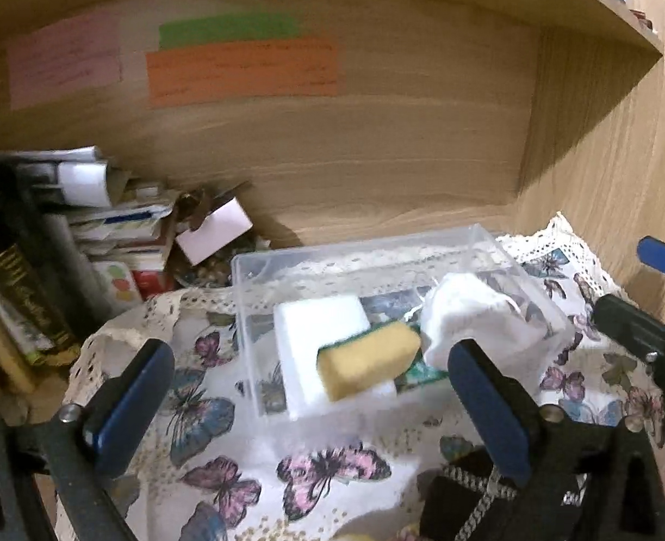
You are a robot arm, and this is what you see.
(1) From where this photo was taken, how far away is the spot at pixel (558,320)?
Solution: 23.6 centimeters
(2) Say which is more distant from the camera: the spot at pixel (514,309) or the spot at pixel (265,173).
Solution: The spot at pixel (265,173)
(3) Give the depth of the spot at pixel (397,86) relative to the camera.
Solution: 34.7 centimeters
(4) Find the depth of the spot at pixel (308,209).
Solution: 40.8 centimeters
(5) What's the depth of the spot at pixel (342,418) in this frame?
Solution: 18.7 centimeters
(6) Depth estimate for the spot at pixel (418,510), please.
Solution: 18.2 centimeters
